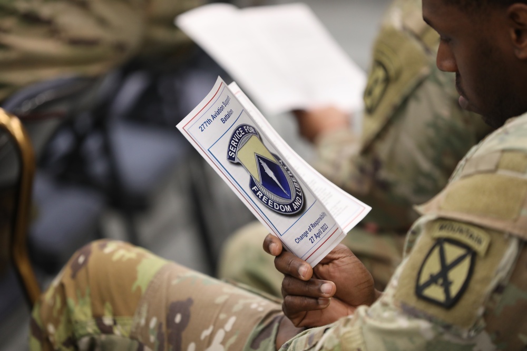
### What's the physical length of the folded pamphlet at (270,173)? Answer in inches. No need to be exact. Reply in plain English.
Measured end to end, the folded pamphlet at (270,173) is approximately 8 inches.

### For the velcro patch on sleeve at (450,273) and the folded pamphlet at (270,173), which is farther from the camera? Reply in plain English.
Depth comparison of the velcro patch on sleeve at (450,273) and the folded pamphlet at (270,173): the farther is the folded pamphlet.

